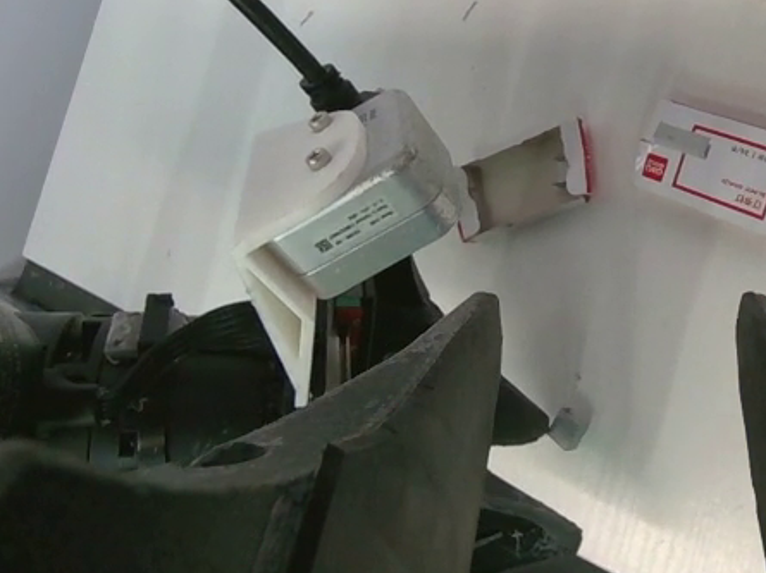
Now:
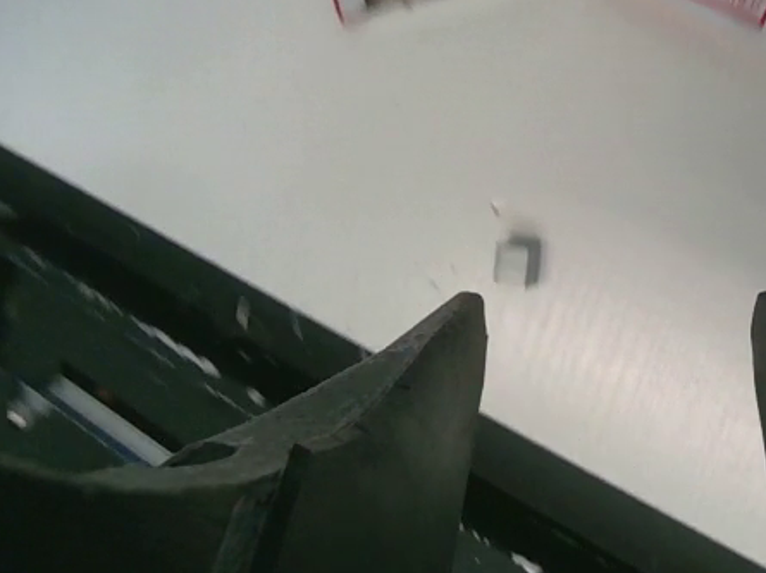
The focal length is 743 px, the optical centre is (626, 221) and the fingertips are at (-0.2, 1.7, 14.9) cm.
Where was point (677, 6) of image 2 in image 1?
[702, 211]
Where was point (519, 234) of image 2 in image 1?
[573, 404]
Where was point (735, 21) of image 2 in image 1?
[744, 218]
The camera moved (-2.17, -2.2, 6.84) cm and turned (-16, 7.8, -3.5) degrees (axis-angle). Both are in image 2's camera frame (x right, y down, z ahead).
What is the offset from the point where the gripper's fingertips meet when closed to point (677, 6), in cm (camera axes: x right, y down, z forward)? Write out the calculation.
Match in image 1: (702, 211)
Lens distortion: small
Without the rotation = (702, 211) rotated by (16, -7.8, 3.5) degrees = (608, -1)
Shift in x = 608 − 677 = -69 px
Pixels from centre = 608 − 626 = -18 px
Depth = (focal length × move right − pixels from centre × move ahead) / shift = (743 × (-2.17) − (-18) × 6.84) / (-69) = (-1612.31 − (-123.12)) / (-69) = -1489.19 / (-69) = 21.6 cm
Right of the camera = (x − centre x) × depth / focal length = (677 − 626) × 21.6 / 743 = 1.5 cm
Down from the camera = (y − centre y) × depth / focal length = (6 − 221) × 21.6 / 743 = -6.3 cm
Offset = (right, down, depth) − fingertips = (1.5, -6.3, 21.6) − (-0.2, 1.7, 14.9) = (1.7, -8.0, 6.7) cm
Is that point where the fingertips would close? no
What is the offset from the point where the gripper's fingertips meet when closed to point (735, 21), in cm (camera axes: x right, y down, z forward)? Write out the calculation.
Match in image 1: (744, 218)
Lens distortion: small
Without the rotation = (744, 218) rotated by (16, -7.8, 3.5) degrees = (650, 10)
Shift in x = 650 − 735 = -85 px
Pixels from centre = 650 − 626 = 24 px
Depth = (focal length × move right − pixels from centre × move ahead) / shift = (743 × (-2.17) − 24 × 6.84) / (-85) = (-1612.31 − 164.16) / (-85) = -1776.47 / (-85) = 20.9 cm
Right of the camera = (x − centre x) × depth / focal length = (735 − 626) × 20.9 / 743 = 3.1 cm
Down from the camera = (y − centre y) × depth / focal length = (21 − 221) × 20.9 / 743 = -5.6 cm
Offset = (right, down, depth) − fingertips = (3.1, -5.6, 20.9) − (-0.2, 1.7, 14.9) = (3.3, -7.3, 6.0) cm
Is that point where the fingertips would close? no
